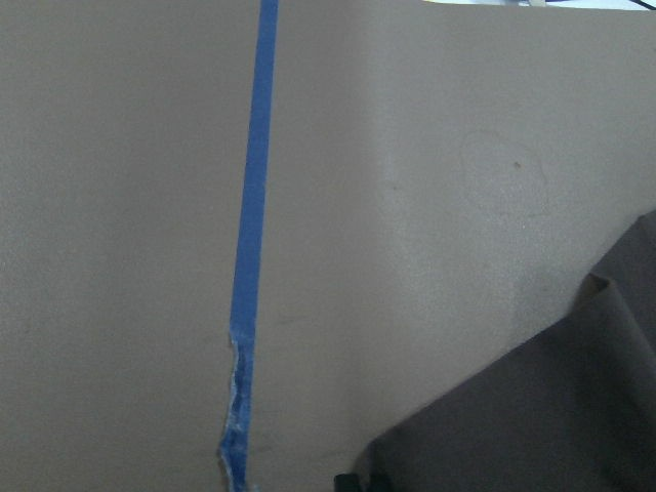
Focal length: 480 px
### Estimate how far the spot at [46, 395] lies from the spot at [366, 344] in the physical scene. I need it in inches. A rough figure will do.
5 inches.

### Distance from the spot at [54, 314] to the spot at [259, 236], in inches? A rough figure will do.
3 inches.

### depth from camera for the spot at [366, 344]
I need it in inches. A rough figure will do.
7 inches.

